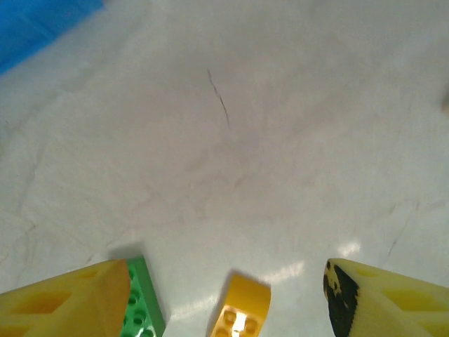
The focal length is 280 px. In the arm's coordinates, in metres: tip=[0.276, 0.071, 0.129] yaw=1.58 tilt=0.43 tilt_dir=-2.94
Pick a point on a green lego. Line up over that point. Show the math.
Green lego: at (144, 319)
Where the gripper would land: (238, 209)
Gap right in the image ≈ -0.071 m
Gap up in the image ≈ -0.079 m
Image right, in the arm's axes = (cos(yaw), sin(yaw)) = (cos(1.58), sin(1.58)) = (-0.009, 1.000)
Image up, in the arm's axes = (-sin(yaw), cos(yaw)) = (-1.000, -0.009)
Move = gap right · image right + gap up · image up = -0.071 · (-0.009, 1.000) + (-0.079) · (-1.000, -0.009) = (0.080, -0.070) m
Target = tip + move = (0.276, 0.071) + (0.080, -0.070) = (0.356, 0.001) m
Distance to move = √(0.080² + (-0.070)²) = 0.106 m
Lined up before moving (within 0.02 m)? 0.106 ≥ 0.02, so no
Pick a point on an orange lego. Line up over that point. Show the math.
Orange lego: at (245, 305)
Where the gripper would land: (238, 209)
Gap right in the image ≈ 0.004 m
Gap up in the image ≈ -0.070 m
Image right, in the arm's axes = (cos(yaw), sin(yaw)) = (cos(1.58), sin(1.58)) = (-0.009, 1.000)
Image up, in the arm's axes = (-sin(yaw), cos(yaw)) = (-1.000, -0.009)
Move = gap right · image right + gap up · image up = 0.004 · (-0.009, 1.000) + (-0.070) · (-1.000, -0.009) = (0.070, 0.005) m
Target = tip + move = (0.276, 0.071) + (0.070, 0.005) = (0.346, 0.076) m
Distance to move = √(0.070² + 0.005²) = 0.070 m
Lined up before moving (within 0.02 m)? 0.070 ≥ 0.02, so no
